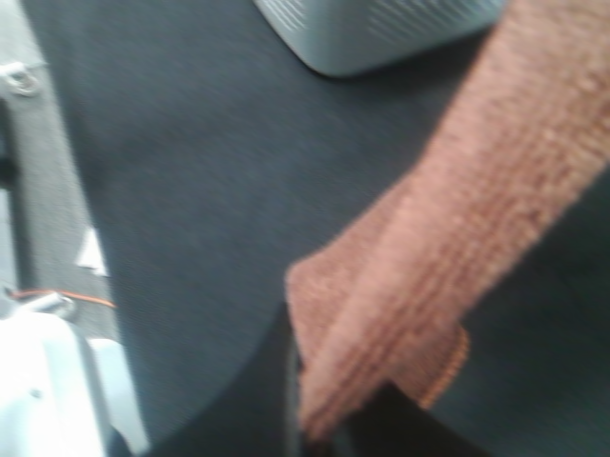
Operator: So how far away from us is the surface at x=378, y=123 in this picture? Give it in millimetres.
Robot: 371 millimeters
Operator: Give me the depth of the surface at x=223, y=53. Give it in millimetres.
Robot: 403 millimeters
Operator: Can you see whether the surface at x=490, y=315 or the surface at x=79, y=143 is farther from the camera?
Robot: the surface at x=79, y=143
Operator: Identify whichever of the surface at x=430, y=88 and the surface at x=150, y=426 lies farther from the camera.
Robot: the surface at x=430, y=88
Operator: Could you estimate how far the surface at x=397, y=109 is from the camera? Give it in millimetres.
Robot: 375 millimeters
